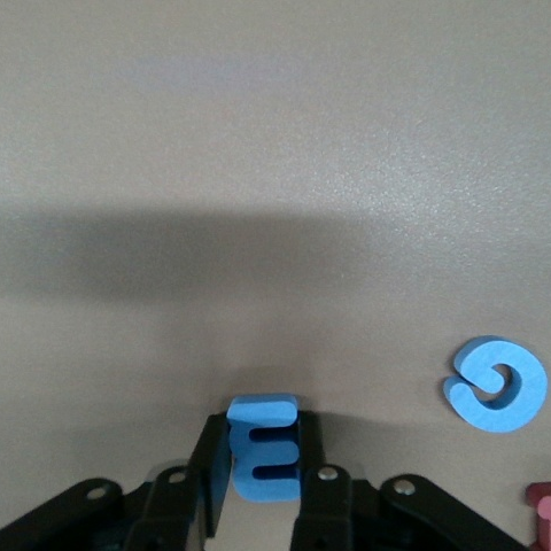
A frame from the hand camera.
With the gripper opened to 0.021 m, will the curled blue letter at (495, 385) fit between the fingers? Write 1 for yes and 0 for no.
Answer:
0
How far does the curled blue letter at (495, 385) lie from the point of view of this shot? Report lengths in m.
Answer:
approximately 0.148 m
